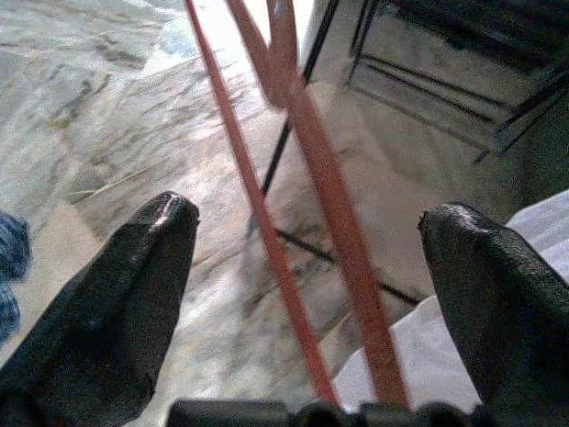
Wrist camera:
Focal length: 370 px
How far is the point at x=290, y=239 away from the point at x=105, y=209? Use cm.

My estimate is 39.3 centimetres.

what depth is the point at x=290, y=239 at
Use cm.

Around 80.1 centimetres.

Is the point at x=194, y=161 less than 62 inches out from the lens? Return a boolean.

True

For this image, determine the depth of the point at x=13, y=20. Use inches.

Its depth is about 40.9 inches.

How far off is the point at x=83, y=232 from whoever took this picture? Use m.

The point at x=83, y=232 sits about 0.752 metres away.

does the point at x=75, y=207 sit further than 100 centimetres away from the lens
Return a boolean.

False

